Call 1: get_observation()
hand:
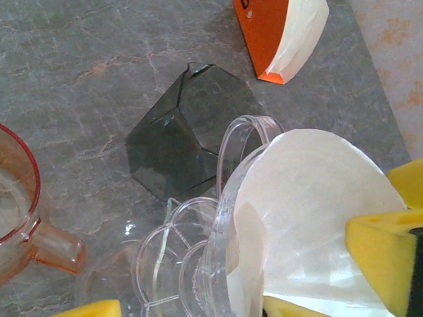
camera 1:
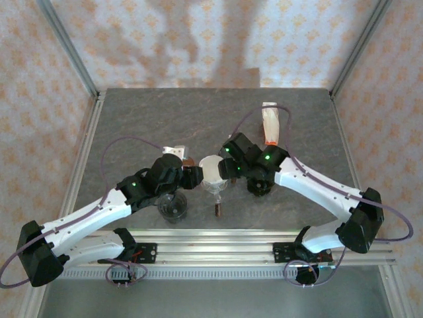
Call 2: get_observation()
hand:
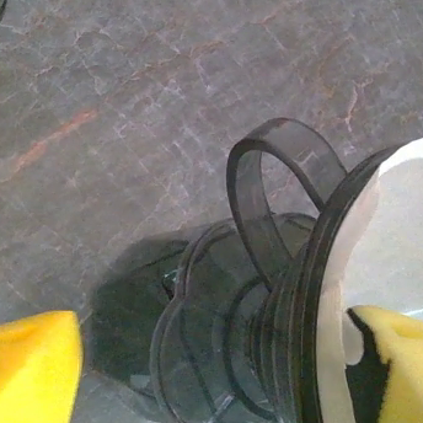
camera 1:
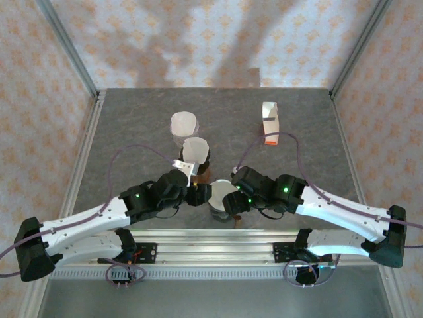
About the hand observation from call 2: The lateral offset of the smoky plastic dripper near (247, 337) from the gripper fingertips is 12 mm to the right.
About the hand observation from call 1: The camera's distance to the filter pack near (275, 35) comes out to 383 mm.
